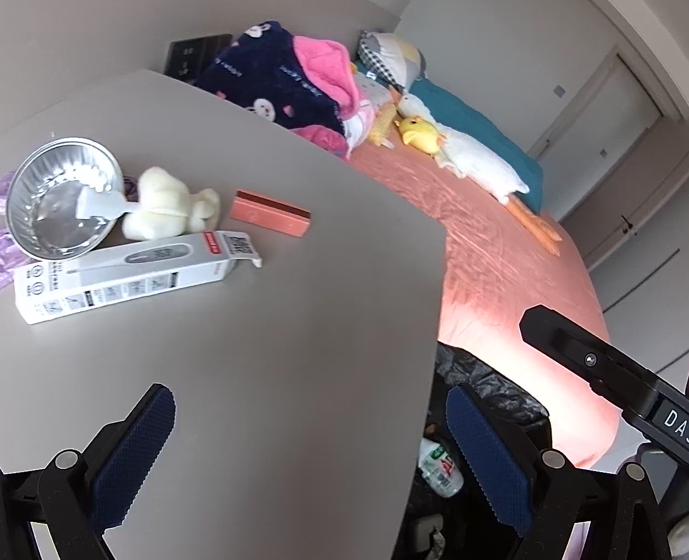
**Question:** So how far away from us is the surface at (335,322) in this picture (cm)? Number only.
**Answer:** 25.2

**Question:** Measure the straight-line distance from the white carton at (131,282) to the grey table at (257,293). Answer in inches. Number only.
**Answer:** 3.6

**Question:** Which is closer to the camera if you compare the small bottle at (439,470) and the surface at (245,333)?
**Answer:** surface at (245,333)

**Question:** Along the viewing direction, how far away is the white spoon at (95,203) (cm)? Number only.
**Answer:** 14.0

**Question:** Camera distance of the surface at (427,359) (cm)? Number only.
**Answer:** 27.7

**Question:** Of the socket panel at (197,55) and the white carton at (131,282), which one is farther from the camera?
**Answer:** socket panel

